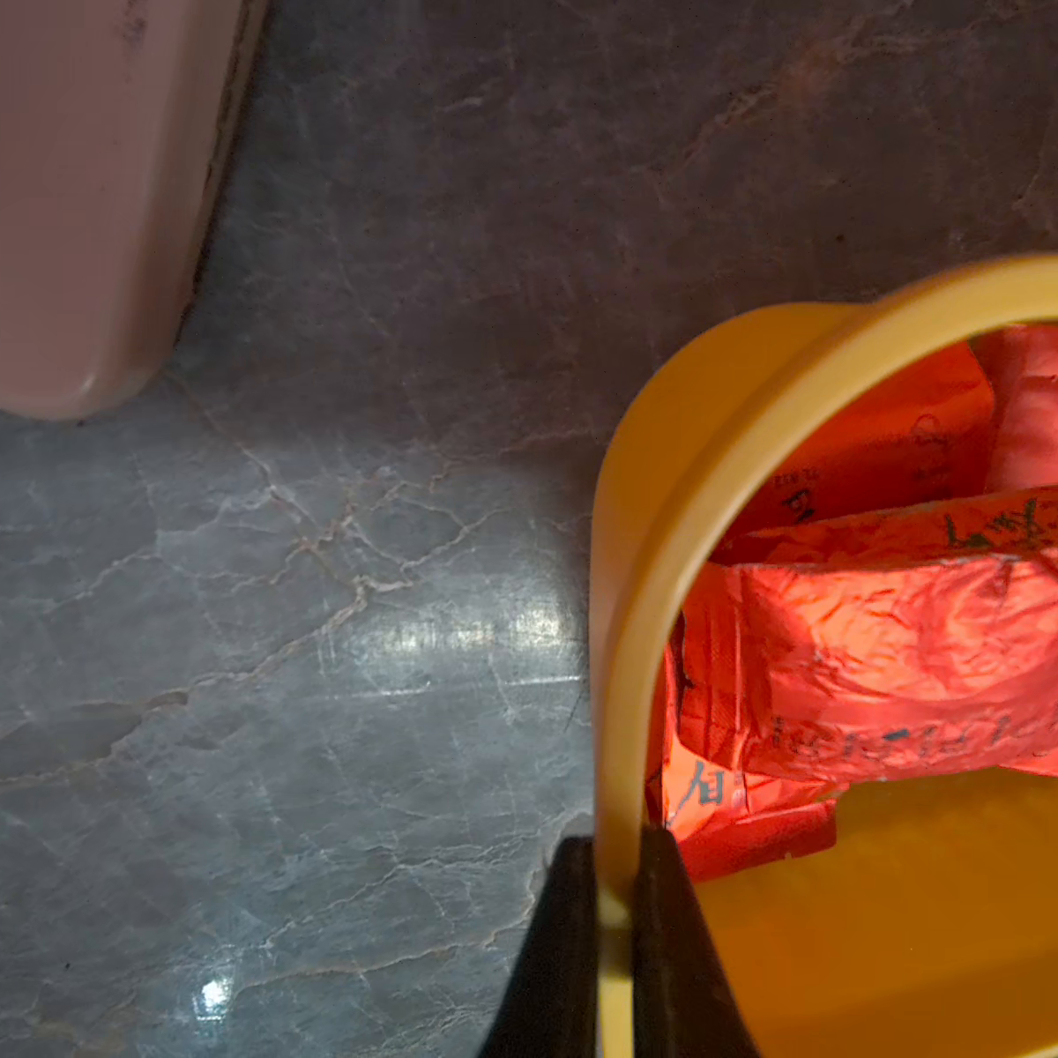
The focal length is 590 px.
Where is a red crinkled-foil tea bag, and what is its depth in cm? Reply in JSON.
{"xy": [900, 644], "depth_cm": 10.1}
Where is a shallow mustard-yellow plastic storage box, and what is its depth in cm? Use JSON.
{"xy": [1018, 912], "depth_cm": 16.0}
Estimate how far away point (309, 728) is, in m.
0.160
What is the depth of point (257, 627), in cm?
14.9
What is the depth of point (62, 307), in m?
0.097
